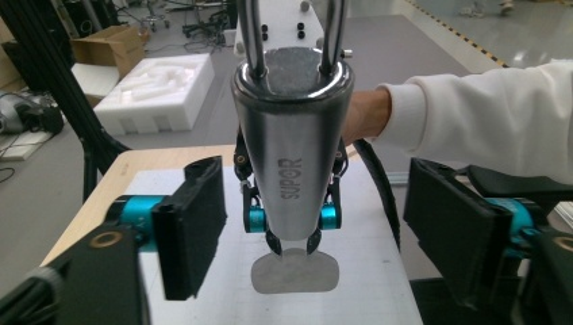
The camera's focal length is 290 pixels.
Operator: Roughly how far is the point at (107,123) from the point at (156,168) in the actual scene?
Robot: 152 centimetres.
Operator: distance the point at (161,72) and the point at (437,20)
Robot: 295 centimetres.
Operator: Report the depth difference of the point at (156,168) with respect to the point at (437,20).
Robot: -256 centimetres.
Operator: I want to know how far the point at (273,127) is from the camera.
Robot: 9 centimetres.
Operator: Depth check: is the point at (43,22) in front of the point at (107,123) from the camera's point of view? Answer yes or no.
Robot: Yes.
